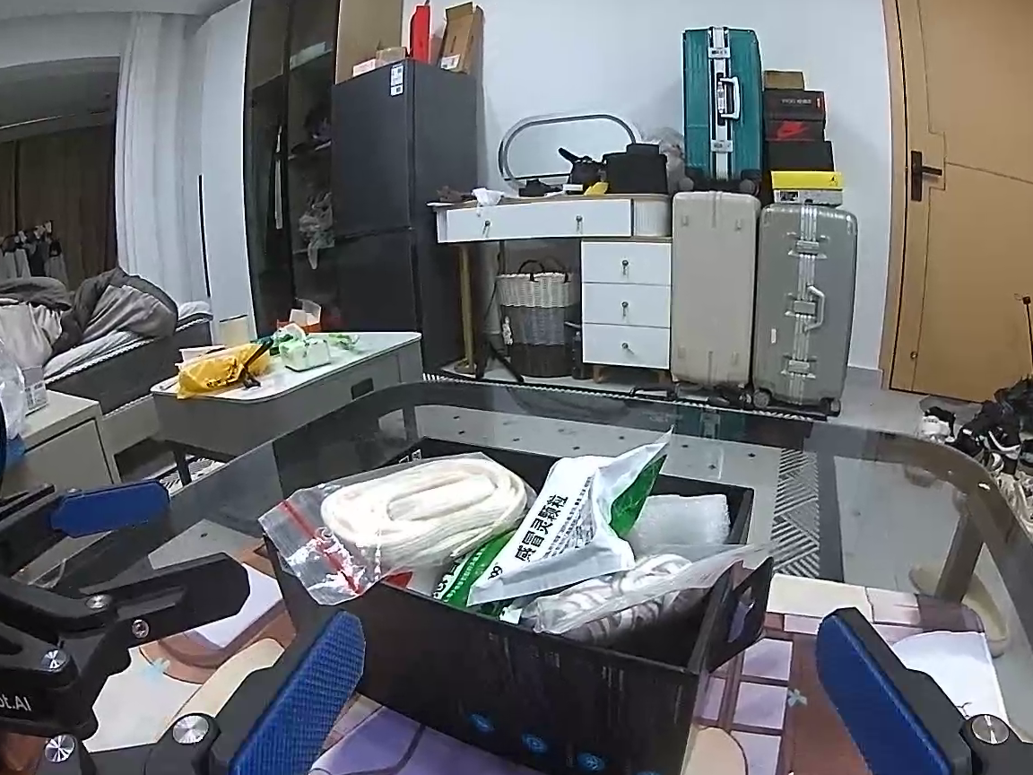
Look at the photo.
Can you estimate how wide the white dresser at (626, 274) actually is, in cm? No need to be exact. About 34 cm
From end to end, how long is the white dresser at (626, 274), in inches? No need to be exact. About 19 in
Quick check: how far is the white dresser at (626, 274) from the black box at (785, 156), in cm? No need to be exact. About 75 cm
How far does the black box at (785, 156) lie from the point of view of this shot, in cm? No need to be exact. About 166 cm
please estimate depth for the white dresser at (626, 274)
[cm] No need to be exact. About 194 cm
